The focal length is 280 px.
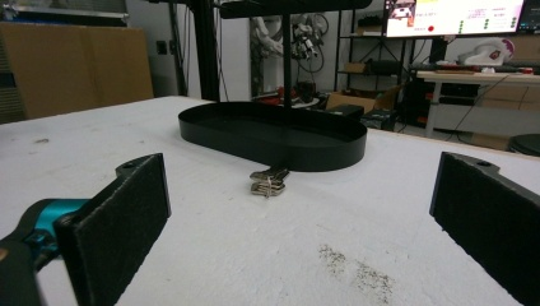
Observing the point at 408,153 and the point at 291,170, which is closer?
the point at 291,170

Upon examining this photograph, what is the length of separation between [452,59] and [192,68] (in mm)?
1493

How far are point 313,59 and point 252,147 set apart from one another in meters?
3.165

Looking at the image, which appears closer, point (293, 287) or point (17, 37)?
point (293, 287)

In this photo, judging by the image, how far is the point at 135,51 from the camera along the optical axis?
6.252ft

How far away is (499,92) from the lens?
146.5cm

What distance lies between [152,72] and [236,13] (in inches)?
77.88

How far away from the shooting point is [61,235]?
0.050m

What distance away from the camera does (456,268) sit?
17.3cm

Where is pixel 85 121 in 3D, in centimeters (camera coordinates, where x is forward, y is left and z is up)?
(52.9, 35.3, 5.9)

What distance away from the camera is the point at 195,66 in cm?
171.4

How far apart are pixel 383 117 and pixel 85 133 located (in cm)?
164.2

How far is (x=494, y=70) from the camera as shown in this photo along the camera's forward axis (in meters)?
1.224

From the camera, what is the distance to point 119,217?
63 mm

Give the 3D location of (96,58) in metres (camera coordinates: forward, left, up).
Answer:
(1.728, 1.090, 0.595)

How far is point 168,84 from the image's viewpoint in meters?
2.089

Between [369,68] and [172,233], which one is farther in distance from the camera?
[369,68]

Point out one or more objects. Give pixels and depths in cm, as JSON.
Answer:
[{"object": "tray", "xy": [210, 130], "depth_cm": 36.8}]
